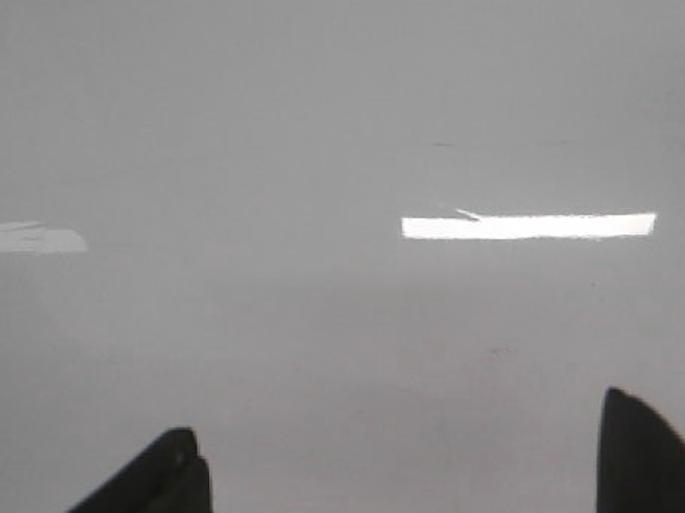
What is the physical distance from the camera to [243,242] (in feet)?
1.225

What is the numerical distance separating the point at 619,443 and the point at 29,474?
35.7 centimetres

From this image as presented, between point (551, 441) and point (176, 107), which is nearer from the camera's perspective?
point (551, 441)

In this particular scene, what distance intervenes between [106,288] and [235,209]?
7.7 centimetres

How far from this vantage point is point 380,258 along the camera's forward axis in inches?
14.23

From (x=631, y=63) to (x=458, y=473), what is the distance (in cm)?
21.1

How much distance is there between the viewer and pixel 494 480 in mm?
348

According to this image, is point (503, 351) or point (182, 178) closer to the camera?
point (503, 351)

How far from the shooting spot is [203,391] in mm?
374

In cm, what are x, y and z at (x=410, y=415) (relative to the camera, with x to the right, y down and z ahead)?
(3.3, 7.7, 35.6)

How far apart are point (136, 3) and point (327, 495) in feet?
0.861

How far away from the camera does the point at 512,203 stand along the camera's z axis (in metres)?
0.352

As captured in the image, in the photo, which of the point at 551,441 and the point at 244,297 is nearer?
the point at 551,441

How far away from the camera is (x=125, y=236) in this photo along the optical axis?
383 millimetres

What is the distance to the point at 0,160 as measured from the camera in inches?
15.55

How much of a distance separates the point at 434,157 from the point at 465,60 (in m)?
0.049

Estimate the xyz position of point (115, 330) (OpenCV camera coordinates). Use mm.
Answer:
(-114, 37, 383)

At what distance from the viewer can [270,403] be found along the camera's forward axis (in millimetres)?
368

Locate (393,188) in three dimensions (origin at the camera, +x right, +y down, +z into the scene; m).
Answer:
(0.025, -0.033, 0.362)

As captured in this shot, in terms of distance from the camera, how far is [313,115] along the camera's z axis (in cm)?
36.9

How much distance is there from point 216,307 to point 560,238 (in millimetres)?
172
